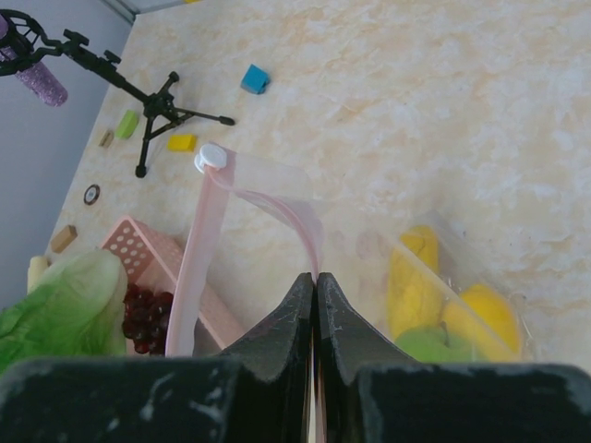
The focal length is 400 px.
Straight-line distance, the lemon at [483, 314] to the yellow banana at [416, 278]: 0.073 m.
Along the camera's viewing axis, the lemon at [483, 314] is 0.330 m out.
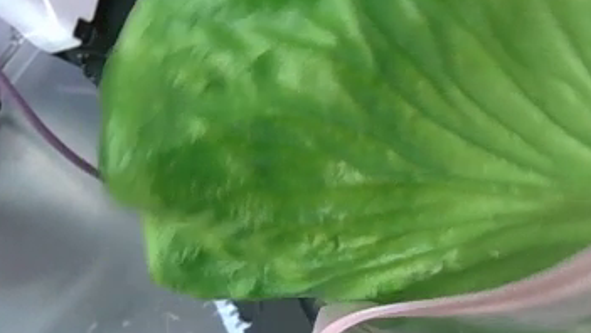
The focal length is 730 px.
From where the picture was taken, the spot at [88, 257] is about 0.677 m away.
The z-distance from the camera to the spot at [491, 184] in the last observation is 0.133 m.
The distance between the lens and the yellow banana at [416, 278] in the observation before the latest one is 0.385 m.
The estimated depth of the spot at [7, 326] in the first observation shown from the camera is 0.368 m.
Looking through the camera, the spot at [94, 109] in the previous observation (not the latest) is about 0.877 m away.
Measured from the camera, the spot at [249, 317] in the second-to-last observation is 0.501 m away.
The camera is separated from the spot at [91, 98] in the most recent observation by 0.749 m.
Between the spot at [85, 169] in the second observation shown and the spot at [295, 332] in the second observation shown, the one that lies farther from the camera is the spot at [85, 169] in the second observation shown.
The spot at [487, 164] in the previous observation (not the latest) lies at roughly 0.409 m from the camera.
